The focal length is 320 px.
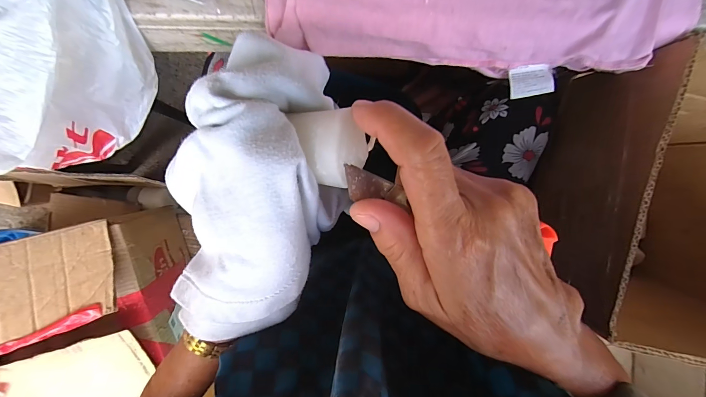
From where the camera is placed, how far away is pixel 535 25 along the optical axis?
0.24 metres

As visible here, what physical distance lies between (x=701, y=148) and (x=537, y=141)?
0.42 meters

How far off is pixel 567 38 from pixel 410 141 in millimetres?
215

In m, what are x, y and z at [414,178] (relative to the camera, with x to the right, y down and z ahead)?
(0.025, -0.008, 0.126)

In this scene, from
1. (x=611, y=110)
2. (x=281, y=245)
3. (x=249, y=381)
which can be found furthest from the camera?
(x=611, y=110)

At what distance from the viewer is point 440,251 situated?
0.13 m

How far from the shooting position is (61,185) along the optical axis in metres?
0.62

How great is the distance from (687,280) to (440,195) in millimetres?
658

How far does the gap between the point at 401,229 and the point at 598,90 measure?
1.081 feet

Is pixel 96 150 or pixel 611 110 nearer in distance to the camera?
pixel 96 150

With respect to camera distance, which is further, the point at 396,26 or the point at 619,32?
the point at 619,32

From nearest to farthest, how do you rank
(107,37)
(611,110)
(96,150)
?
(107,37) → (96,150) → (611,110)

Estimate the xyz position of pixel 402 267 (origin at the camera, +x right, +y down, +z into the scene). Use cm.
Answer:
(2.2, 3.1, 14.5)

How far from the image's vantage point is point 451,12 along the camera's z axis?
22.3 cm

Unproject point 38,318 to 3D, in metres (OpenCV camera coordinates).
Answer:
(-0.414, 0.158, 0.418)

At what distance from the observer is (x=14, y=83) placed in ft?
0.59

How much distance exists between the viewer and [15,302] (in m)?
0.42

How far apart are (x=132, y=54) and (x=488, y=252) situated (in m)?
0.25

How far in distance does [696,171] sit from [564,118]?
1.204 ft

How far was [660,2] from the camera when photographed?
24.2 cm

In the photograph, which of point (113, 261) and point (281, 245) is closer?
point (281, 245)

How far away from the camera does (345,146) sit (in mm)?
142

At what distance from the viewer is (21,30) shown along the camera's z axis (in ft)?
0.55
